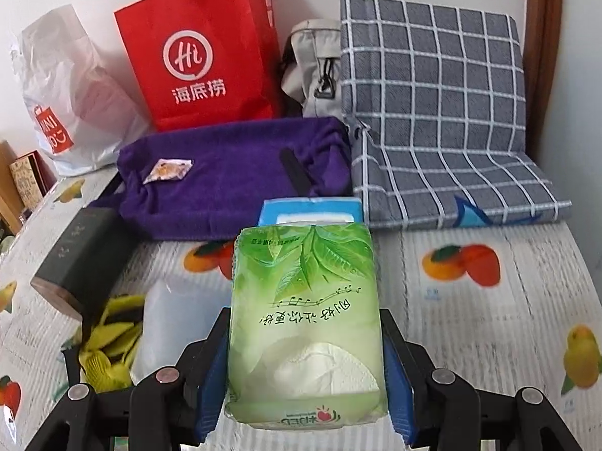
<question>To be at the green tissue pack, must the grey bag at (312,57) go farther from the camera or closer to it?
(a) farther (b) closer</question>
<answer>b</answer>
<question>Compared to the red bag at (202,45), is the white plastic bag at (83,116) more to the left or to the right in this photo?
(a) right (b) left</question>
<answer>b</answer>
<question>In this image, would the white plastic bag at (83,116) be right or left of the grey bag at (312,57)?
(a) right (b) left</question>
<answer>b</answer>
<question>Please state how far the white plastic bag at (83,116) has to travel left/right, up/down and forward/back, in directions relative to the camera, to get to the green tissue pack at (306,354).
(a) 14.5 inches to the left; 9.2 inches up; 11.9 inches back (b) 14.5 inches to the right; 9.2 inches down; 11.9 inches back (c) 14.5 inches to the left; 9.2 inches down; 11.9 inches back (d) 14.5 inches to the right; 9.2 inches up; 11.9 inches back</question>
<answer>b</answer>
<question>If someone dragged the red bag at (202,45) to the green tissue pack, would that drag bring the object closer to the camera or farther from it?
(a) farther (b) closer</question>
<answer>b</answer>
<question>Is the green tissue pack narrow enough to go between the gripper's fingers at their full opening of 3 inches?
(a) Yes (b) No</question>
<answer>a</answer>
